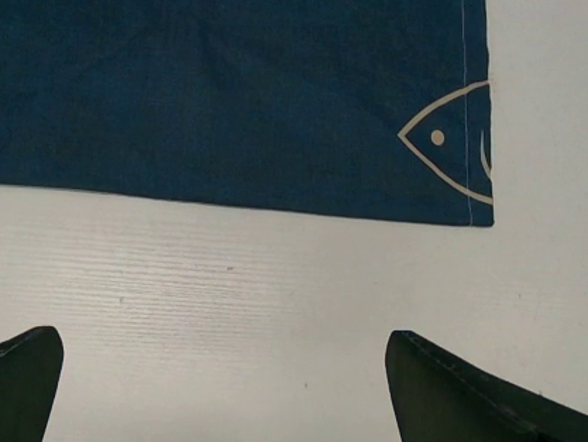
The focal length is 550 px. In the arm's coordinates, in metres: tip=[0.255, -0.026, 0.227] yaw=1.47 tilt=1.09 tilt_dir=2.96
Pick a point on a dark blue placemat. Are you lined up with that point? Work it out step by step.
Dark blue placemat: at (279, 69)
Spot straight below the gripper: (185, 369)
Error right in the image: about 0.061 m
Error up in the image: about 0.212 m
Image right, in the arm's axes = (cos(yaw), sin(yaw)) = (cos(1.47), sin(1.47)) = (0.101, 0.995)
Image up, in the arm's axes = (-sin(yaw), cos(yaw)) = (-0.995, 0.101)
Move = error right * image right + error up * image up = 0.061 * (0.101, 0.995) + 0.212 * (-0.995, 0.101) = (-0.205, 0.082) m
New position = tip + move = (0.255, -0.026) + (-0.205, 0.082) = (0.050, 0.056) m
Length of the move = sqrt((-0.205)^2 + 0.082^2) = 0.221 m
Lined up (within 0.02 m)? 0.221 >= 0.02, so no
